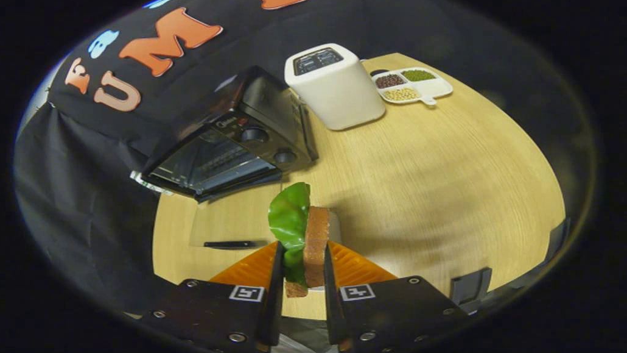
How far away from the viewer does the white toaster seen at (335, 88) sit? No need to be exact. Say it as you would aloud. Twenty-seven centimetres.
I want to know how far the round wooden table seen at (444, 167) is from the camera. No need to be exact. Say it as you would aloud. Twenty-four centimetres.
Depth of point (274, 30) from the viewer? No need to be exact. Say it as you would aloud. Forty-six centimetres.
Say which is more distant from the camera: point (243, 119) or point (172, 274). Point (172, 274).
Depth of point (313, 96) minus depth of point (266, 265)? No need to be exact. Say it as you would aloud. Eighteen centimetres.
I want to know how far point (375, 237) is from the camera. No need to be exact. Say it as you would aloud. Twenty-six centimetres.
What distance separates point (239, 239) from the camera? No need to be exact. Say it as you would aloud. Thirty-eight centimetres.
Please determine how far apart the round wooden table seen at (444, 167) and the white toaster seen at (335, 88) are. No need to be exact. Say it as you would aloud. Twenty-one centimetres.
